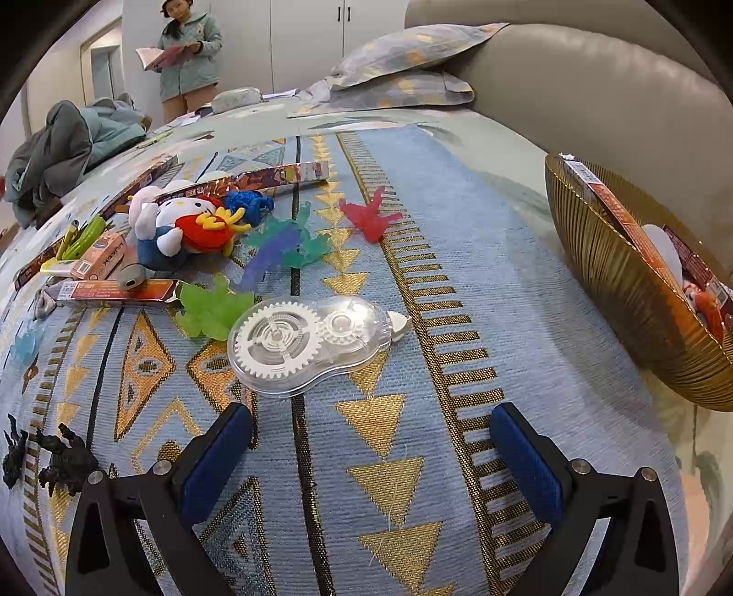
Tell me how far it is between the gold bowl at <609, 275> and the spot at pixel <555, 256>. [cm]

7.7 cm.

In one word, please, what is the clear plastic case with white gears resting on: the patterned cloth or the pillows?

Cloth

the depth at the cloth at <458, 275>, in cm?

15.9 cm.

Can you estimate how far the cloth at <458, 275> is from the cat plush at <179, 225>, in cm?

17.3 cm.

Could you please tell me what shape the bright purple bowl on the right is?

It's gold, not purple, and rounded.

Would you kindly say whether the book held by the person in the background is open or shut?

The book is open.

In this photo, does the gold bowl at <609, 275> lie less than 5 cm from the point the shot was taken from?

No.

